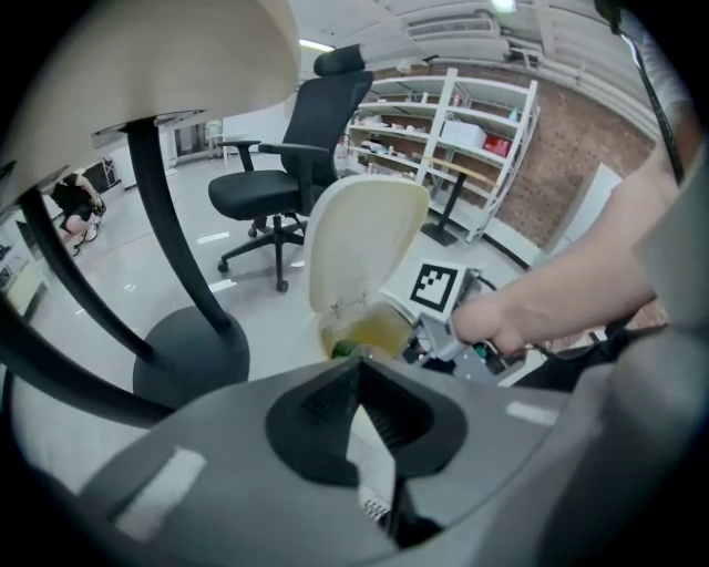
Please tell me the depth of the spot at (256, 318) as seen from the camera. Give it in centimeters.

Approx. 62.4 cm.

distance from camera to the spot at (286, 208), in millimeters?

Approx. 568 mm.

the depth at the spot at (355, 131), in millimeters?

Approx. 2762 mm.

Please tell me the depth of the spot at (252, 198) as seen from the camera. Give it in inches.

Approx. 18.9 in.

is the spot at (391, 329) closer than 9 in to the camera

No.

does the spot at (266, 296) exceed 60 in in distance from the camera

No.

